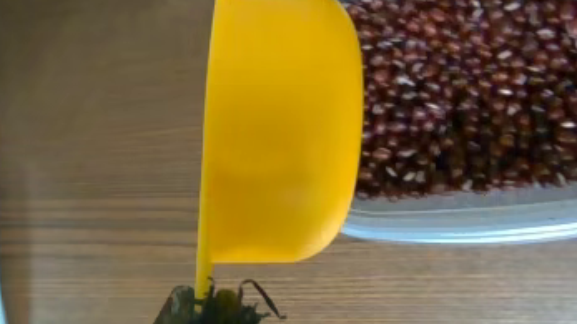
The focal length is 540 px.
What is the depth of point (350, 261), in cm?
28.2
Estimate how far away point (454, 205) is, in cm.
22.6
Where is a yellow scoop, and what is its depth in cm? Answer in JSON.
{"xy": [283, 112], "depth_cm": 9.5}
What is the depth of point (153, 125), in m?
0.315
